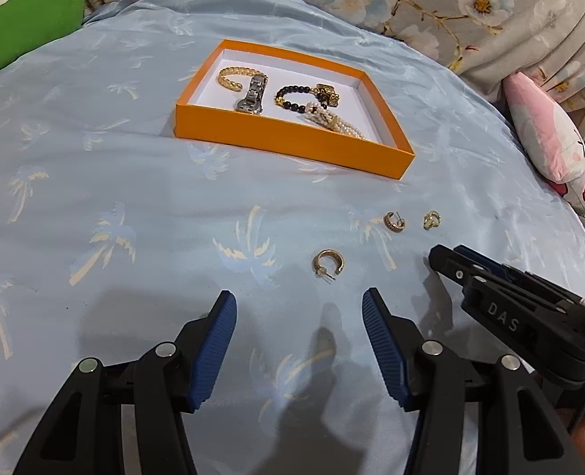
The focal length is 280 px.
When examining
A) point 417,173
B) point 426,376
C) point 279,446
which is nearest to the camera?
point 426,376

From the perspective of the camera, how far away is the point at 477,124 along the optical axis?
1.585ft

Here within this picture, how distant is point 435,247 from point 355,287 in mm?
73

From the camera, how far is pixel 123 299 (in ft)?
0.399

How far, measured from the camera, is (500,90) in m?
0.556

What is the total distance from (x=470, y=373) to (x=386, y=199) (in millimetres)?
175

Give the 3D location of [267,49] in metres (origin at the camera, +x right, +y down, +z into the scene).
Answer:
(-0.035, -0.252, 0.316)

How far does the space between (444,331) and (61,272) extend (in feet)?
0.770

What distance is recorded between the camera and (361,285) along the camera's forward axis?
0.547 ft

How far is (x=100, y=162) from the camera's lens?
166mm

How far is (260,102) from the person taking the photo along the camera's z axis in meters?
0.253

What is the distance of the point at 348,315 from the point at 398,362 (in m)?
0.076

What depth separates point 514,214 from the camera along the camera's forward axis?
289 millimetres

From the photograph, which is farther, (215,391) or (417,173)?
(417,173)

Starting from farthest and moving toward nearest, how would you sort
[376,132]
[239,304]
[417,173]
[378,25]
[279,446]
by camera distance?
[378,25]
[376,132]
[417,173]
[239,304]
[279,446]

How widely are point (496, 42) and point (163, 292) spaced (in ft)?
2.803

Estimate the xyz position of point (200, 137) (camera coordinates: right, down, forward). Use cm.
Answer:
(-7.4, -7.9, 20.5)

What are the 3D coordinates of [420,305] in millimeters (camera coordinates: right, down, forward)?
(84, 46, 168)

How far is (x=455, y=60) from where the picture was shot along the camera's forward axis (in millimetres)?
540

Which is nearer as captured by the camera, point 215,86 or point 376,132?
point 215,86

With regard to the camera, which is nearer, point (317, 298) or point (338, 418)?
point (338, 418)

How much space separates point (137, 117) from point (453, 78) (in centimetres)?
71.5

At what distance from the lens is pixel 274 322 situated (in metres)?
0.138
